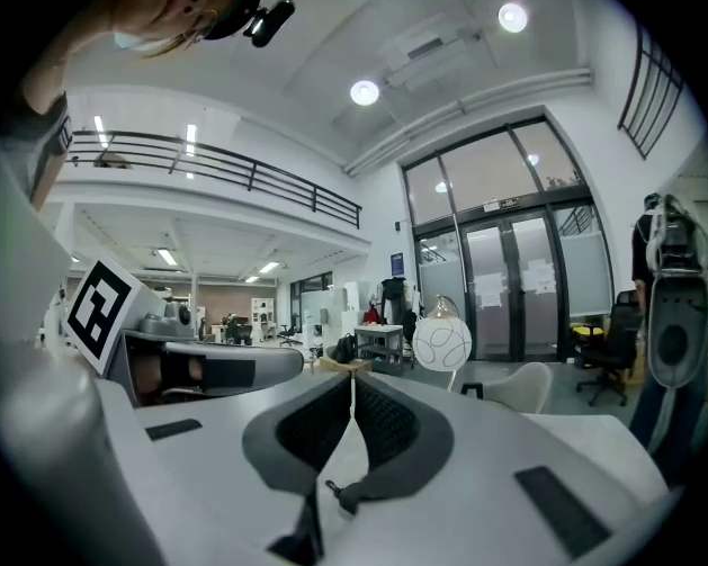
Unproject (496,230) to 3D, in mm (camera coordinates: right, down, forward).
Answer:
(2382, -905, 2277)

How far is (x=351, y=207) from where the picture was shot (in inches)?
153.84

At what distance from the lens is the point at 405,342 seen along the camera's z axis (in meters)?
2.85

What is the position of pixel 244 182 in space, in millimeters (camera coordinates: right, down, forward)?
(-1723, -1597, 2206)

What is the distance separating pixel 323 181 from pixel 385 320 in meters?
3.18

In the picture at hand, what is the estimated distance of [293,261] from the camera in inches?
187.71

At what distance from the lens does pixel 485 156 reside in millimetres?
2327

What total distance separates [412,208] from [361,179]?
1.70 meters

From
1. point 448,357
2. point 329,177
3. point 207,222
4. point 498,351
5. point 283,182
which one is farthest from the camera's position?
point 329,177

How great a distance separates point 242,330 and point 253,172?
10.664 feet

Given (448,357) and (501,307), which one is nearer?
(448,357)

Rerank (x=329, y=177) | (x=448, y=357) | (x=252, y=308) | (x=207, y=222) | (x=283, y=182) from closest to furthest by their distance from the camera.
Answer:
1. (x=448, y=357)
2. (x=207, y=222)
3. (x=283, y=182)
4. (x=329, y=177)
5. (x=252, y=308)

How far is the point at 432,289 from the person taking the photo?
3.08 metres

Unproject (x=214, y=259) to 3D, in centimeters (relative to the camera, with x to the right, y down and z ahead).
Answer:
(-372.4, -65.8, 378.1)

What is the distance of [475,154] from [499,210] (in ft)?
4.49

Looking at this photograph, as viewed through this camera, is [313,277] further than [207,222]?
Yes

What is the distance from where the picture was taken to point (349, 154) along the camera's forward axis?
3.94 m

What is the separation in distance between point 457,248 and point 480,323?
138.3 cm

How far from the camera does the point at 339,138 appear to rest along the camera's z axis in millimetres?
3630

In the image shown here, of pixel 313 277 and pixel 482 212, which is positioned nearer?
pixel 482 212

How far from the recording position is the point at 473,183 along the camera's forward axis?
254.6 centimetres

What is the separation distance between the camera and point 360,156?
354.0 cm

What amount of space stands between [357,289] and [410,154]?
3.27 metres
